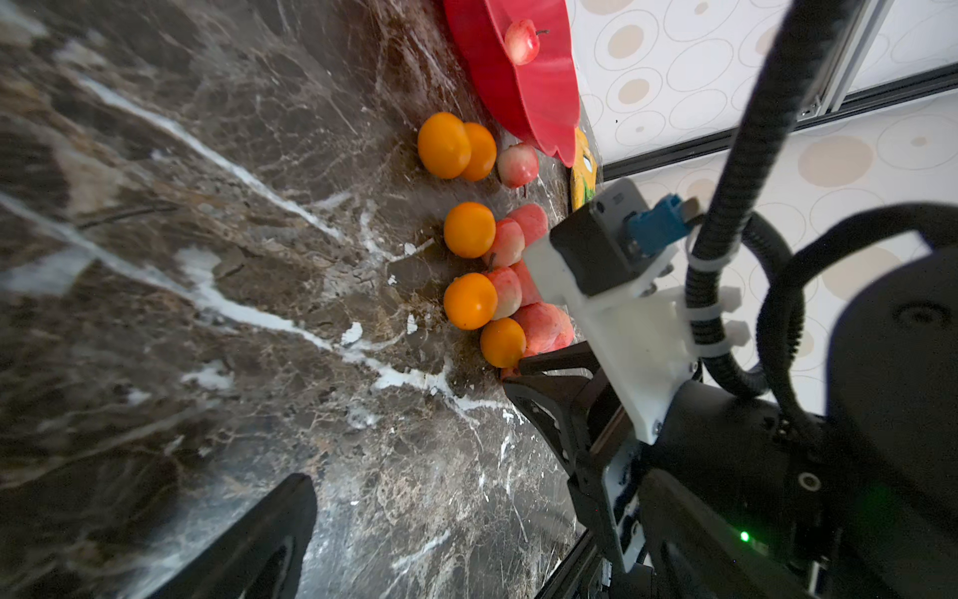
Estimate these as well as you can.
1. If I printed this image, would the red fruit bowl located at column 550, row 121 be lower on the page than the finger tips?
No.
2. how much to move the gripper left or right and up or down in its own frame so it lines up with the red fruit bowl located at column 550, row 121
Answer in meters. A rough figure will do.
The in-plane displacement from the gripper axis to the red fruit bowl located at column 550, row 121 amounts to 0.08 m right and 0.08 m up.
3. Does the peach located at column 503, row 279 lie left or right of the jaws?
The peach located at column 503, row 279 lies to the gripper's right.
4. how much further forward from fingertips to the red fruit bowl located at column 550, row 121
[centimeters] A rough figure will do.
Ignoring sideways offset, the red fruit bowl located at column 550, row 121 is ahead of the fingertips along the tool axis by 32 cm.
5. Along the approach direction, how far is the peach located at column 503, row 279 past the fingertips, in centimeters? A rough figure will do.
In the gripper's forward direction, the gap from the tips to the peach located at column 503, row 279 measures 14 cm.
